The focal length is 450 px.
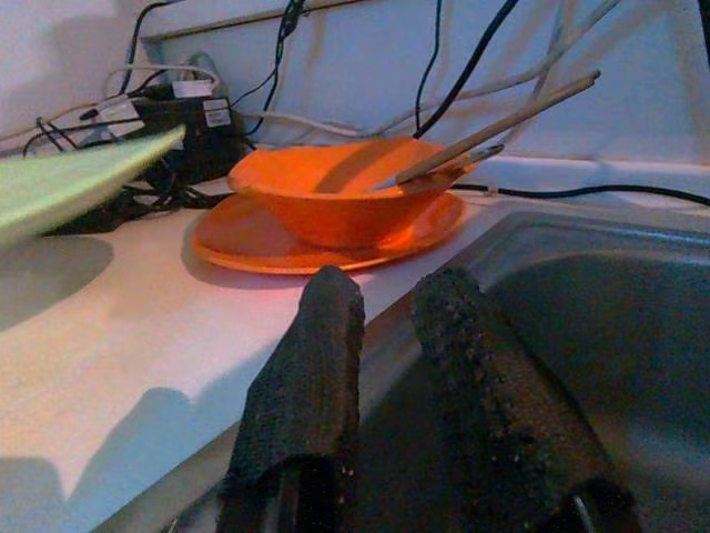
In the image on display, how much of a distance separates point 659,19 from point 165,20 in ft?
2.086

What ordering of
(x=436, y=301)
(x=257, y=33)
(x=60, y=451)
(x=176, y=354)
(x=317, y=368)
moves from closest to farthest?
(x=317, y=368), (x=436, y=301), (x=60, y=451), (x=176, y=354), (x=257, y=33)

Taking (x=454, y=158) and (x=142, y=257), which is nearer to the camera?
(x=454, y=158)

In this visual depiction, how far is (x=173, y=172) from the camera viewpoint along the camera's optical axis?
18.99 inches

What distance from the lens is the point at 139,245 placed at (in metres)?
0.397

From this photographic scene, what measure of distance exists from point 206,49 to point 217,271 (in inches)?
18.62

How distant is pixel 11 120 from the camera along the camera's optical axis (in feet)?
2.023

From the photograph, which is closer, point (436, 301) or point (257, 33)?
point (436, 301)

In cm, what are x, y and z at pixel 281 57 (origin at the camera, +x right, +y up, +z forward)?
(-9.4, 25.7, 56.3)

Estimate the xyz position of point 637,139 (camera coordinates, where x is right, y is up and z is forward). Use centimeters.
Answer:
(24.0, 10.2, 37.6)

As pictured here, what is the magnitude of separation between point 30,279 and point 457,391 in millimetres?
384

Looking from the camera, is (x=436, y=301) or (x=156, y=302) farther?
(x=156, y=302)

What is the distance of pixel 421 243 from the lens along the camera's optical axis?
0.317m

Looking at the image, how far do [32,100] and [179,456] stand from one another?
2.215ft

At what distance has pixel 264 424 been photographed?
62 mm

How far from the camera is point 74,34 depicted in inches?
25.51

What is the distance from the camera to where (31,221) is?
15.4 centimetres

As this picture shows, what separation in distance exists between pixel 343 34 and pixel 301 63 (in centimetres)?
7.7

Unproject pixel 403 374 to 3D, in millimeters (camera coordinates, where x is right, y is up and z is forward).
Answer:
(23, -54, 209)

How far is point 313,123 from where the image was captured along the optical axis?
0.560m

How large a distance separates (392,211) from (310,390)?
235mm

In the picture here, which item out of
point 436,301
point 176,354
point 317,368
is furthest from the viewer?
point 176,354

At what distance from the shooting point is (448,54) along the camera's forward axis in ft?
1.406
